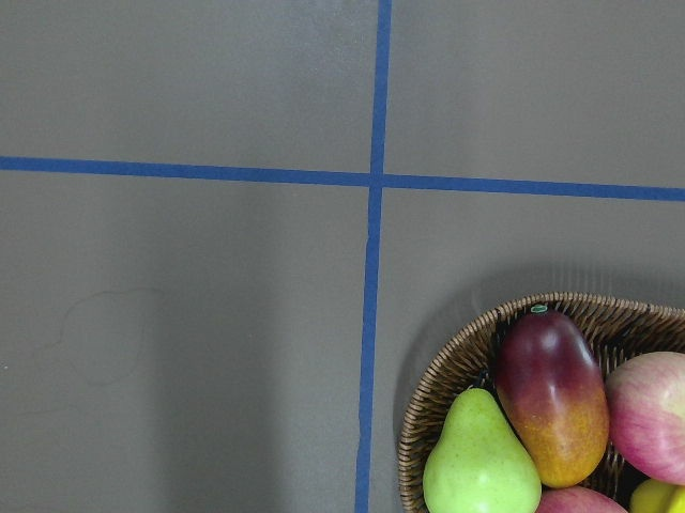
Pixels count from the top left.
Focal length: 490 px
[INFO] the spot at pixel (132, 118) vs the green pear @ (481, 465) nearer camera: green pear @ (481, 465)
[INFO] the red-yellow mango @ (551, 397) depth estimate (mm): 308
[INFO] nearest to cam (the spot at pixel (231, 459)|the spot at pixel (499, 470)): spot at pixel (499, 470)
[INFO] range to the basket @ (450, 354) (mm): 335
[INFO] farther one between the spot at pixel (583, 375) and the spot at pixel (333, 367): spot at pixel (333, 367)
[INFO] depth at the spot at pixel (459, 350) (mm): 341
[INFO] the spot at pixel (239, 228) observed depth (mm): 373
